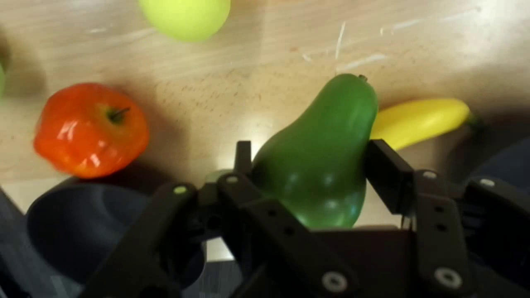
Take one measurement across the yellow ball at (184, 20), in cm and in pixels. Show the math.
True size: about 4.9 cm
Opposite edges: (149, 20), (225, 20)
Size in the image = 225 - 149 = 76 px
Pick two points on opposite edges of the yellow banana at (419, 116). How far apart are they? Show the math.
True size: about 3.2 cm
Opposite edges: (414, 100), (427, 139)
Size in the image = sqrt((427 - 414)^2 + (139 - 100)^2) = 41 px
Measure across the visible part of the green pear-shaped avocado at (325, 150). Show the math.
True size: about 4.9 cm
Opposite edges: (267, 141), (363, 156)
Size in the image = sqrt((363 - 267)^2 + (156 - 141)^2) = 97 px
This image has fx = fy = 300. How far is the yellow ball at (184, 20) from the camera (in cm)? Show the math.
Distance from the camera = focal length * true size / size in the image = 300 * 4.9 / 76 = 19.3 cm
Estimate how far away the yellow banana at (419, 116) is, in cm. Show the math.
Distance from the camera = focal length * true size / size in the image = 300 * 3.2 / 41 = 23.4 cm
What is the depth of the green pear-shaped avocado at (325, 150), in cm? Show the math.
Distance from the camera = focal length * true size / size in the image = 300 * 4.9 / 97 = 15.2 cm
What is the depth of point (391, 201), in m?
0.142
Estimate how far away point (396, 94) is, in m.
0.257
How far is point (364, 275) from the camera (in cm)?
7.7
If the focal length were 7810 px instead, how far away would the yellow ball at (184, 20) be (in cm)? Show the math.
Distance from the camera = focal length * true size / size in the image = 7810 * 4.9 / 76 = 503.5 cm
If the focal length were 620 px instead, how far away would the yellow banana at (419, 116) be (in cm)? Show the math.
Distance from the camera = focal length * true size / size in the image = 620 * 3.2 / 41 = 48.4 cm
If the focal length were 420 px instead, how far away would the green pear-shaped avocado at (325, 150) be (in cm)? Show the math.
Distance from the camera = focal length * true size / size in the image = 420 * 4.9 / 97 = 21.2 cm
